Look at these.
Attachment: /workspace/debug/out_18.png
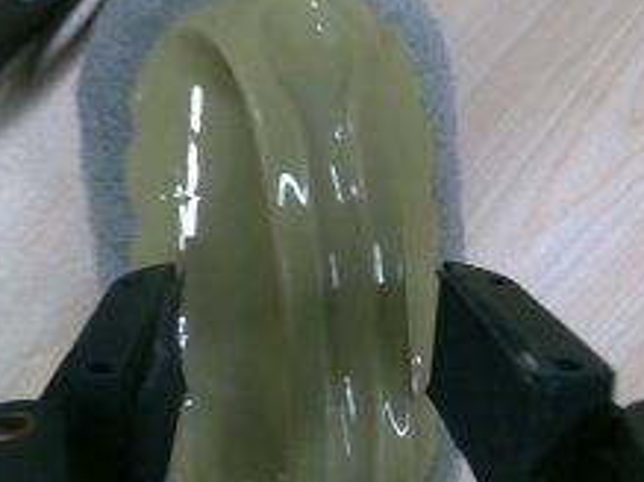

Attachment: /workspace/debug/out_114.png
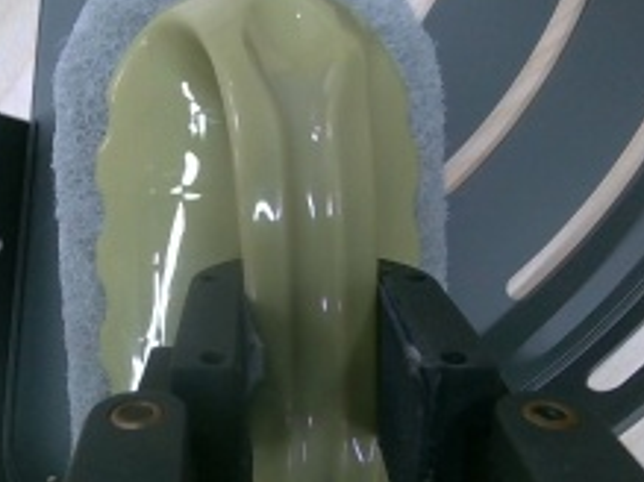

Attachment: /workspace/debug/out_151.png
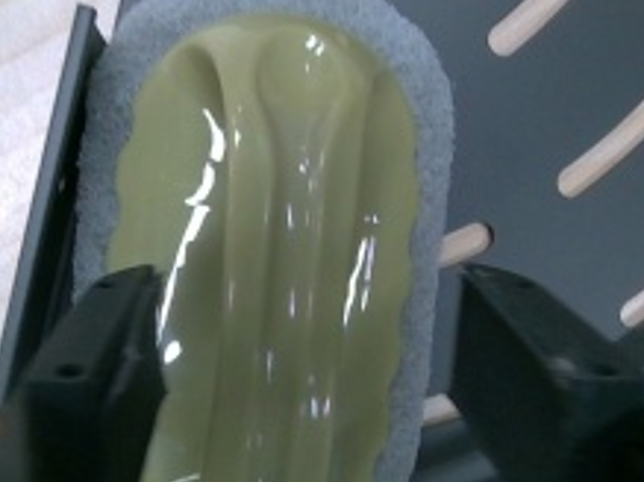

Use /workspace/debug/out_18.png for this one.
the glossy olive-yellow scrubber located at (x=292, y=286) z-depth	9.5cm
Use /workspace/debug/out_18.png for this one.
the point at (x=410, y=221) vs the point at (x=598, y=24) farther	the point at (x=598, y=24)
